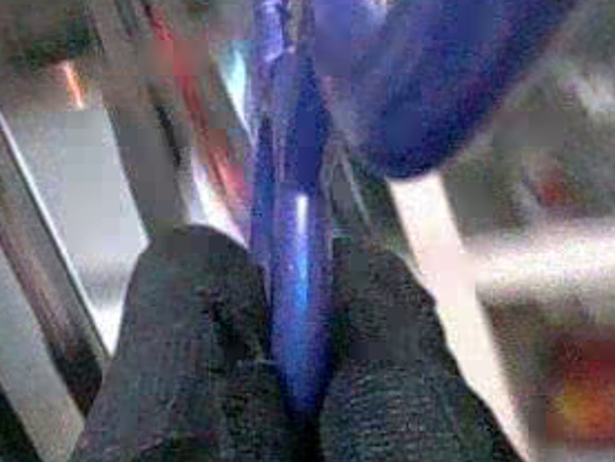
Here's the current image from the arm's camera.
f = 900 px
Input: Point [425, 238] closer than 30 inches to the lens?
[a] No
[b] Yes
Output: a
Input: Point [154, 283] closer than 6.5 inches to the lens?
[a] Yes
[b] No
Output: a
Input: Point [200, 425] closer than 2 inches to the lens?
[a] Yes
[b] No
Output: b
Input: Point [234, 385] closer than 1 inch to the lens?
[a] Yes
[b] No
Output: b
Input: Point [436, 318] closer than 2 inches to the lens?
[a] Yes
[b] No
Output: b
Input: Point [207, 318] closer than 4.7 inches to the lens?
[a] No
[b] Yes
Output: b
